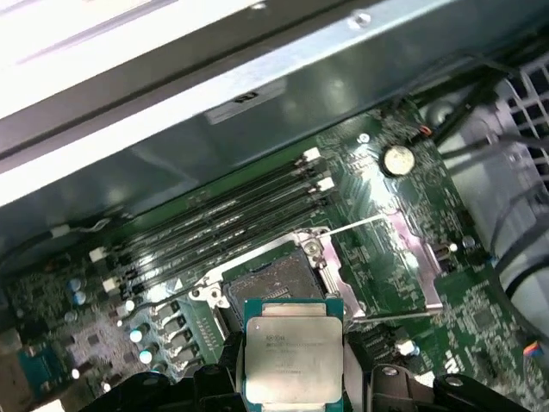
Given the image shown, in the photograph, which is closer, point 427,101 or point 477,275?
point 477,275

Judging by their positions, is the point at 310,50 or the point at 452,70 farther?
the point at 452,70

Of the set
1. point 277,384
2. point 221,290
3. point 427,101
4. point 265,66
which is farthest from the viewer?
point 427,101

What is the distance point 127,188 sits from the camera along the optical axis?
17.1 centimetres

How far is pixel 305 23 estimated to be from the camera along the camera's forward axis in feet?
0.268

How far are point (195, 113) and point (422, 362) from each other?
0.230 meters

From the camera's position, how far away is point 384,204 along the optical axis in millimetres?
234

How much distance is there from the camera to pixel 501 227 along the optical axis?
0.817ft

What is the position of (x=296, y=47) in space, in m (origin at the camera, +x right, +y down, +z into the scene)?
(0.005, -0.038, 0.082)

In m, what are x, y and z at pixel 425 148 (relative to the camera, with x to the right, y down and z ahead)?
(0.105, -0.040, 0.236)

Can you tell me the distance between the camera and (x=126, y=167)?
13.7 centimetres

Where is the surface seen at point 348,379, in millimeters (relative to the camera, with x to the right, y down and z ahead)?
(30, 69, 134)

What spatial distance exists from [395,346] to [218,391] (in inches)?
6.08

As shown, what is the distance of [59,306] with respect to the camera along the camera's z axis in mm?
226

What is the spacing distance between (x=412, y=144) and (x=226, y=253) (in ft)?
0.486

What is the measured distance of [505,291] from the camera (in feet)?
0.787

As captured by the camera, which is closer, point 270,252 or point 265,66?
point 265,66

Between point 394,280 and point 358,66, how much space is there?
14.8 cm

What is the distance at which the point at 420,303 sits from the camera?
23.2 centimetres

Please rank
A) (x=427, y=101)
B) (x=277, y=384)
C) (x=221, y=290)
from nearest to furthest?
(x=277, y=384), (x=221, y=290), (x=427, y=101)

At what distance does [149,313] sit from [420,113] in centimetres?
24.1

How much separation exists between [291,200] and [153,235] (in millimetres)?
95

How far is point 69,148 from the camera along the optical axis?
0.263 ft
